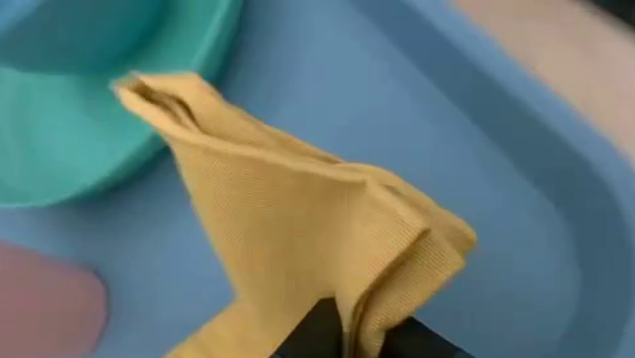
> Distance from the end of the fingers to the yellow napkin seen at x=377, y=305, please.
2.6 cm
